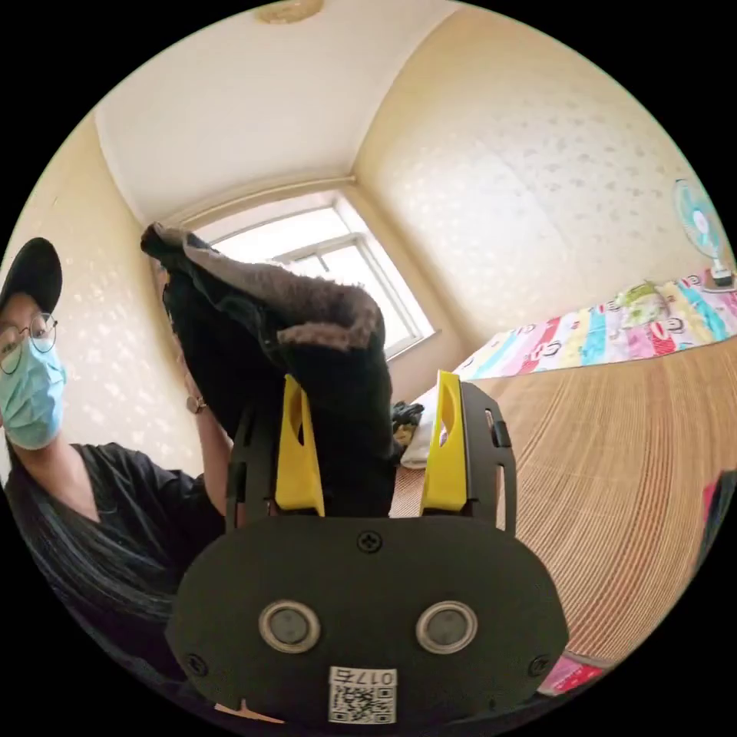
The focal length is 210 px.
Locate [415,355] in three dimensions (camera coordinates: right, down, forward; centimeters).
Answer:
(41.3, -18.0, 191.3)

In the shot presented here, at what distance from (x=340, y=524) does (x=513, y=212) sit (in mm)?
1730

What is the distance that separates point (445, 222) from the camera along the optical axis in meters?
1.46

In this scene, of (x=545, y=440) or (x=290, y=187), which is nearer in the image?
(x=545, y=440)

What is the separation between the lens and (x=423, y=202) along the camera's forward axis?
1505mm

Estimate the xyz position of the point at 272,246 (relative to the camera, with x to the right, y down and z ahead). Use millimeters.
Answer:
(-975, -1298, 1807)

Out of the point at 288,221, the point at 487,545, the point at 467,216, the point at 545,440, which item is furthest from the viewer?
the point at 288,221

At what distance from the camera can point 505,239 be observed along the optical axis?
1.15 m

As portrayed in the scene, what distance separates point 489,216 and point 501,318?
800 mm

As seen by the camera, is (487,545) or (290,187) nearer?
(487,545)

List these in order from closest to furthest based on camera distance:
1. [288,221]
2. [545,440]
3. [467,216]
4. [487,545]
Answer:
[487,545] → [545,440] → [467,216] → [288,221]

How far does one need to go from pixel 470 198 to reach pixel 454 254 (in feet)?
1.64

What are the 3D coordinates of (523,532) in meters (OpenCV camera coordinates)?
(0.279, 0.285, 0.269)

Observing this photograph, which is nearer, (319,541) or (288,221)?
(319,541)

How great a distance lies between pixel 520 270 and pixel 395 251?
1239 millimetres

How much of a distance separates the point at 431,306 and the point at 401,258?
1.923ft

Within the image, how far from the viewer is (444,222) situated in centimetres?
147.1

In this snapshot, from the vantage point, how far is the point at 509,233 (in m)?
1.10

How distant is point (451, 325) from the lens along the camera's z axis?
79.71 inches

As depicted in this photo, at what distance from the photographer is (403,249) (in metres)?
2.00

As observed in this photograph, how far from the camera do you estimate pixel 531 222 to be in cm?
92.0

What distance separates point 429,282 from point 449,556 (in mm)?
2262

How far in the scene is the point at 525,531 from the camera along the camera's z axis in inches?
10.54
